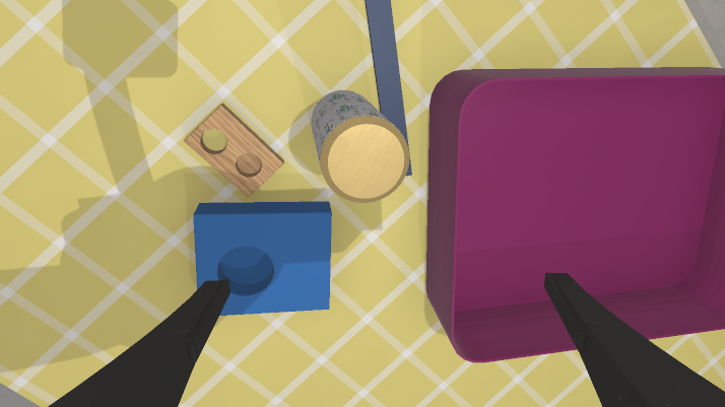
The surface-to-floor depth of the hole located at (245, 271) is 2 centimeters.
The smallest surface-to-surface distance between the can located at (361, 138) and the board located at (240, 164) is 3 centimeters.
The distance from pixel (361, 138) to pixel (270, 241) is 16 centimeters.
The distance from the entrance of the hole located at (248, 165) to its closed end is 1 centimeter.
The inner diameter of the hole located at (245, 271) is 4 centimeters.
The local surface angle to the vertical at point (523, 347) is 0°.
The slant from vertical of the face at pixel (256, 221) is 90°.
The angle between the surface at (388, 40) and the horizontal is 0°.
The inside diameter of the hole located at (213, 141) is 2 centimeters.
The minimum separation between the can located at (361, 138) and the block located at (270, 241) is 4 centimeters.
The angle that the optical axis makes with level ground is 69°.
